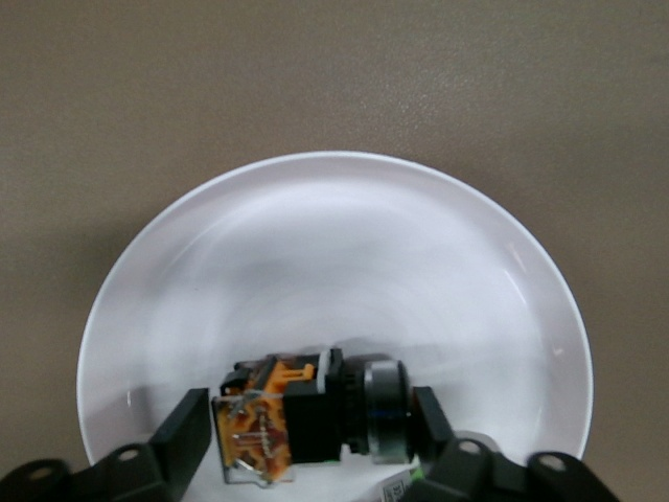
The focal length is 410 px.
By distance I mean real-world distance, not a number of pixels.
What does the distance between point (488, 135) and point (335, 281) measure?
0.255 feet

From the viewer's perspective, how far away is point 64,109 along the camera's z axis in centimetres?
14.4

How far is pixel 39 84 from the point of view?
0.143 metres

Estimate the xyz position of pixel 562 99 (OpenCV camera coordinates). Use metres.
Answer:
(0.082, -0.055, 0.145)

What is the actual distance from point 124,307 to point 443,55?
14.6 cm

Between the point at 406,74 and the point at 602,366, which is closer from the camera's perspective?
the point at 406,74

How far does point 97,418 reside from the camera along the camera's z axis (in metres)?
0.149

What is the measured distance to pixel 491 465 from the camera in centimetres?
10.2

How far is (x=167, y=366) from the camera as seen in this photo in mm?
157

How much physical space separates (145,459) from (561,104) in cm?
17.5

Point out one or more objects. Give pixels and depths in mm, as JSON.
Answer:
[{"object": "orange switch", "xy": [303, 418], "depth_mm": 134}]

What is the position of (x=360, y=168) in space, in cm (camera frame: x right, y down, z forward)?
(0.8, -2.8, 13.7)

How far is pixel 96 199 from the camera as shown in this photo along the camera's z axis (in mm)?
150

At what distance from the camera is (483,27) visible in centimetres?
14.0

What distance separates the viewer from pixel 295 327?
15.5 centimetres

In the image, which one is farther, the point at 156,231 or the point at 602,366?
the point at 602,366

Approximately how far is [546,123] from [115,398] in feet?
0.626
